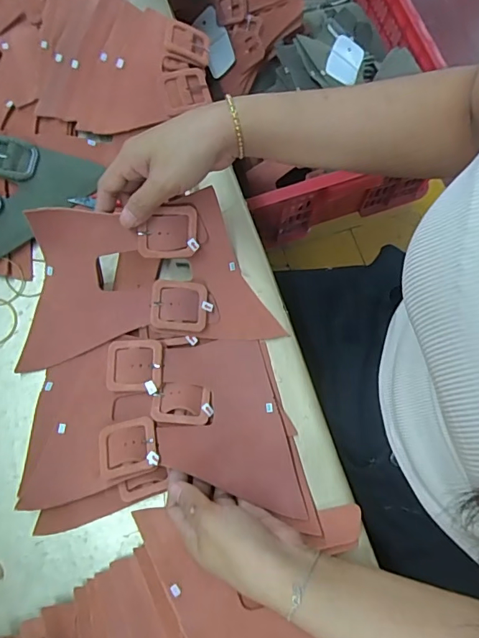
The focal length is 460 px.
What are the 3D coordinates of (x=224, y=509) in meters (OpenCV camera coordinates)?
(-0.011, 0.138, 0.331)

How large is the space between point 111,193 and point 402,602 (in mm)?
368

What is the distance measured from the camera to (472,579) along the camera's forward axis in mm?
360

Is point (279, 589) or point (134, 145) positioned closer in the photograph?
point (279, 589)

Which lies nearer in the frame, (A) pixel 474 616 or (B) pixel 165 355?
(A) pixel 474 616

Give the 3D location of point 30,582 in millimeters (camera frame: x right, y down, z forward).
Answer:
(-179, 226, 392)

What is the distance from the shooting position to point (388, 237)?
4.103 ft

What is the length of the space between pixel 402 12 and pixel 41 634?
0.967m

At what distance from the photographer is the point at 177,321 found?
419 millimetres

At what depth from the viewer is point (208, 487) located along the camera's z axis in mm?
394

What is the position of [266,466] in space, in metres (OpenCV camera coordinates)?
(0.024, 0.130, 0.403)

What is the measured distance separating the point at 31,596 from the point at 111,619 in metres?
0.085

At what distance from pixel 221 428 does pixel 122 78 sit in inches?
14.71

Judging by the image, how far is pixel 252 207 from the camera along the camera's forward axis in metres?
0.679

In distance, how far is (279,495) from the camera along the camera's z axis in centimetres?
39.6

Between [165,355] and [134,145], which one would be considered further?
[165,355]

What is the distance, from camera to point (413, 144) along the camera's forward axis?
35.2 centimetres

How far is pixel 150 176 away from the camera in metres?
0.355

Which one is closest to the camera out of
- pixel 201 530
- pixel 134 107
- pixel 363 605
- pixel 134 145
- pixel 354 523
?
pixel 363 605

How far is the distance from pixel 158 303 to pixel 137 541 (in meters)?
0.210

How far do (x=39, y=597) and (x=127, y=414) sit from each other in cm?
16.8

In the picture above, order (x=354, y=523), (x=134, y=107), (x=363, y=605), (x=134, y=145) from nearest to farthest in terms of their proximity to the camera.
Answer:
(x=363, y=605) → (x=134, y=145) → (x=354, y=523) → (x=134, y=107)

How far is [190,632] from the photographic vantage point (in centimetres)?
34.3
